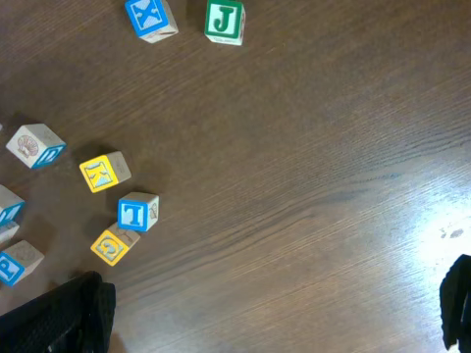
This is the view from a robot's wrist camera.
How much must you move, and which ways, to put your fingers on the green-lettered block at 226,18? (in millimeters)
left 32, up 81, forward 235
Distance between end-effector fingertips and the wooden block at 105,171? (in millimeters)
263
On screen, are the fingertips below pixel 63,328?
no
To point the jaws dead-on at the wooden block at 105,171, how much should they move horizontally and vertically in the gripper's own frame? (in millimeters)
left 152, down 52
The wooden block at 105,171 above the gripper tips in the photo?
yes
